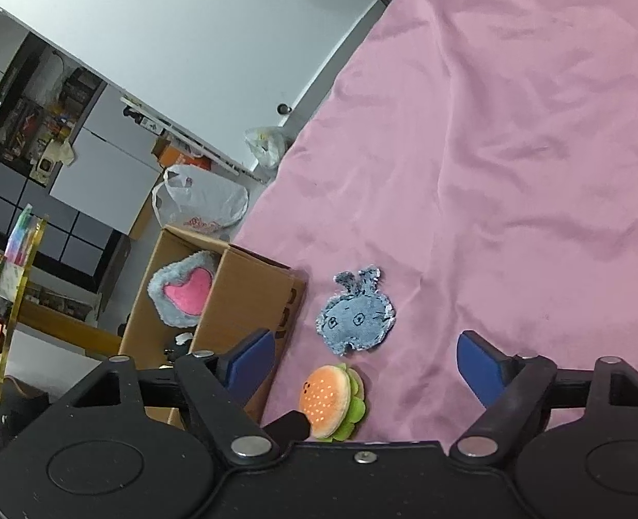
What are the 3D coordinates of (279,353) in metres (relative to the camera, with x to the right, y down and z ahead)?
(-0.037, 0.085, 0.343)

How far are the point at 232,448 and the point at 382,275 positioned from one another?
0.798 feet

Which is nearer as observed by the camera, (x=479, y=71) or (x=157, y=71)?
(x=479, y=71)

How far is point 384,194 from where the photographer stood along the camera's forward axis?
32.0 cm

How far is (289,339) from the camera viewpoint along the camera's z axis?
1.128 ft

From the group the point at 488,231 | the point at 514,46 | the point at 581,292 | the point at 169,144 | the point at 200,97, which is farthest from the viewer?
the point at 169,144

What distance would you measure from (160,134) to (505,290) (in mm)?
1590

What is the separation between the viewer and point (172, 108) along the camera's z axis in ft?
3.819

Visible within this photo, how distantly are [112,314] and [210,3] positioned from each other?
6.885ft

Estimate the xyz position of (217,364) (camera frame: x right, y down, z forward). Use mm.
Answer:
(-29, 29, 102)

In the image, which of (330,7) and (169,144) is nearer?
(330,7)

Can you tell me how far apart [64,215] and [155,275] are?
106.08 inches

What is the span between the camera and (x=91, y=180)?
2097 millimetres

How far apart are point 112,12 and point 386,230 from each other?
1.205 metres

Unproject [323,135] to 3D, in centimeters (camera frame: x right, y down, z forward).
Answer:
(0.3, -14.0, 42.1)

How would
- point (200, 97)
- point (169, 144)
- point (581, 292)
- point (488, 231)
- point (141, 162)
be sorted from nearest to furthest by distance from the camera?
1. point (581, 292)
2. point (488, 231)
3. point (200, 97)
4. point (169, 144)
5. point (141, 162)

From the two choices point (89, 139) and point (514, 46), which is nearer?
point (514, 46)

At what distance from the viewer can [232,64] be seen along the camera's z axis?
119.6 centimetres

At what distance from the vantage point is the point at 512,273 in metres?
0.211

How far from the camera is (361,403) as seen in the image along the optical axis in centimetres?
25.3

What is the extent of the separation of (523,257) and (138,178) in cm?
248.8

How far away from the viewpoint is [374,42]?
418mm

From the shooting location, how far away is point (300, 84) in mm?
1354
